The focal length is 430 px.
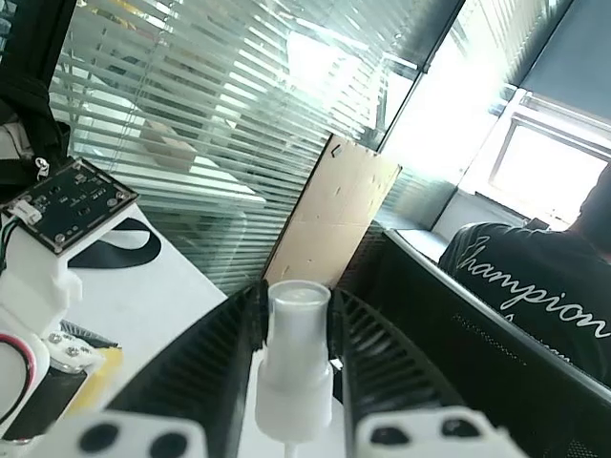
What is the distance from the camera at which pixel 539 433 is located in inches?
19.92

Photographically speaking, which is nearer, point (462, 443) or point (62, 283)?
point (462, 443)

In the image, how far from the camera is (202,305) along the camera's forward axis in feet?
1.84

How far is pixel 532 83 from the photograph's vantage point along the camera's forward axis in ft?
6.83

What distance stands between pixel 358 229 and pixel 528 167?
1.18 metres

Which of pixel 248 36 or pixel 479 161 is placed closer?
pixel 248 36

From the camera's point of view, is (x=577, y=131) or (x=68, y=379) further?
(x=577, y=131)

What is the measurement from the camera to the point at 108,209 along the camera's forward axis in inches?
6.81

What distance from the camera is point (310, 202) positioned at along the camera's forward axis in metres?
1.21

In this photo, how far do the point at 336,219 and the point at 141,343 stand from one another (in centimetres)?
96.7

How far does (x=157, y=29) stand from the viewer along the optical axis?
79.7cm

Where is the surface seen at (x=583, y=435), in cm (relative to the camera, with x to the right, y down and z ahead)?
(29.9, 22.9, 47.6)

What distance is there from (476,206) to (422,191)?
1.554 ft

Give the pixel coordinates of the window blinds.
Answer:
[191,115]

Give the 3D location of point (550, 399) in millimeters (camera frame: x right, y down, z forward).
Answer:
(267, 193, 488)

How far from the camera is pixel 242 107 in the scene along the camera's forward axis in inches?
40.29

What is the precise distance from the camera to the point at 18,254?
0.535 ft

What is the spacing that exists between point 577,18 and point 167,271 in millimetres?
2233
